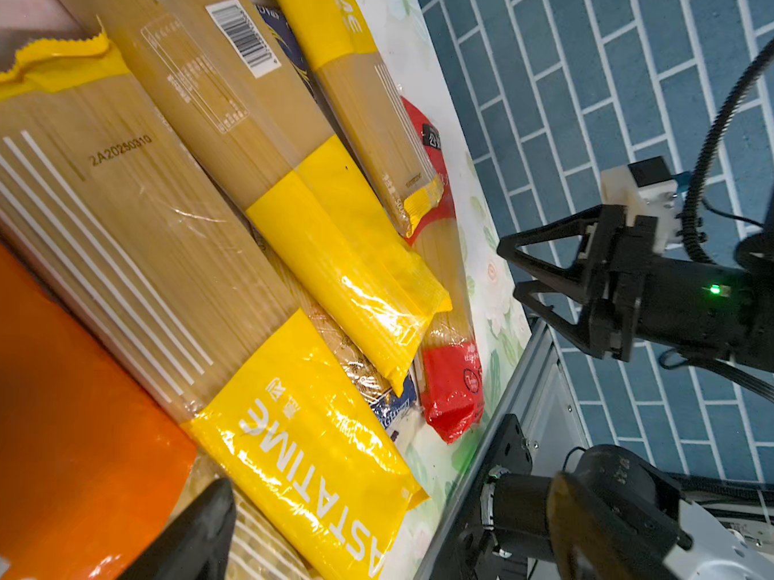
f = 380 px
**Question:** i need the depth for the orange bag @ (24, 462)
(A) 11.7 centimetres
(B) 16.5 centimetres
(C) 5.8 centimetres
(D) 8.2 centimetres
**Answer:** A

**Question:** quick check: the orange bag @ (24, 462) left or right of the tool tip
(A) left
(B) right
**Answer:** A

